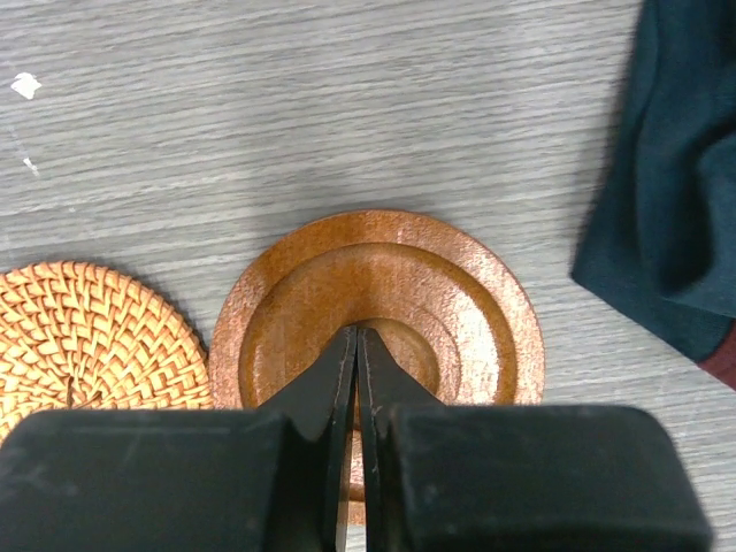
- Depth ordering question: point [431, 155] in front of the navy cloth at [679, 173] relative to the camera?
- no
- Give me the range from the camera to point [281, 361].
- 15 cm
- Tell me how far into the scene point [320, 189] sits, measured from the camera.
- 15 cm
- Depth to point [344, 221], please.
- 14 cm
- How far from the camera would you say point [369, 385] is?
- 9 cm
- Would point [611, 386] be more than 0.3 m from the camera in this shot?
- no
